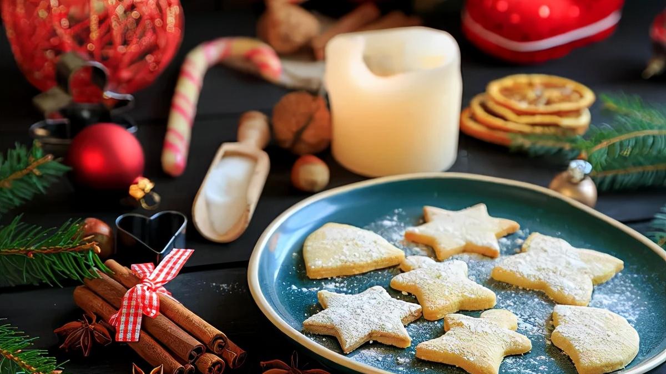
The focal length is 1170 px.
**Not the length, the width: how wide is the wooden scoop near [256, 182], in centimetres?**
2.9 centimetres

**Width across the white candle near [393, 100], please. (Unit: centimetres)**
6.8 centimetres

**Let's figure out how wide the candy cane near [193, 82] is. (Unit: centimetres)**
5.7 centimetres

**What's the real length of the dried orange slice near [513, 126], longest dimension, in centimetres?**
6.4 centimetres

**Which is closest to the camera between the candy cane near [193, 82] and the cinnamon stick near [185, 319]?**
the cinnamon stick

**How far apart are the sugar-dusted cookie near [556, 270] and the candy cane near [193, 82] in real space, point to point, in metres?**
0.259 metres

